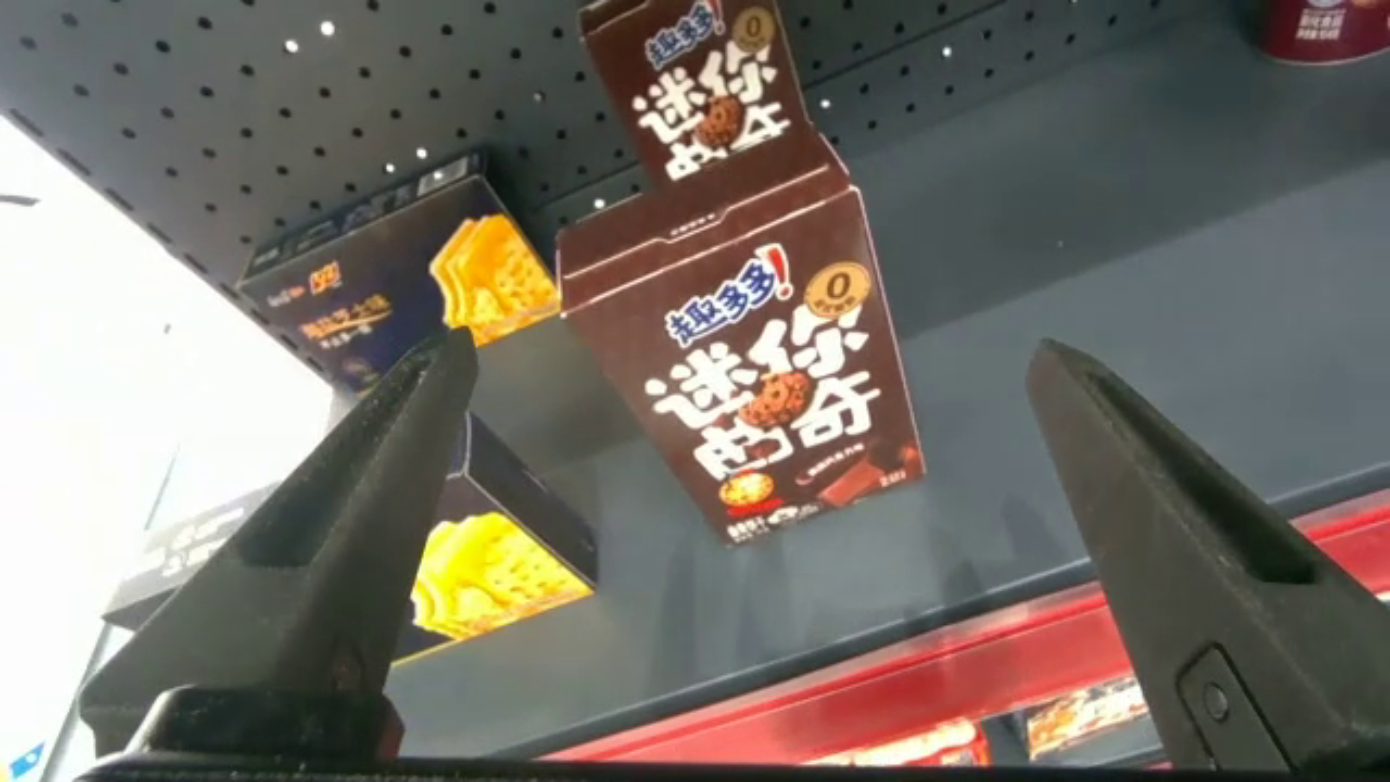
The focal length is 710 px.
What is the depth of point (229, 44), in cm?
35.6
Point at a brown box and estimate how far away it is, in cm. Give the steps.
Pixel: (722, 289)
Edges: (624, 394), (881, 295)
Span in the image = sqrt((881 - 624)^2 + (394 - 295)^2) = 275 px
Physical span ≈ 8.6 cm
Distance = focal length * physical span / span in the image = 710 * 8.6 / 275 = 22.2 cm
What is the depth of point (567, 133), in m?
0.418
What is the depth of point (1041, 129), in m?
0.414
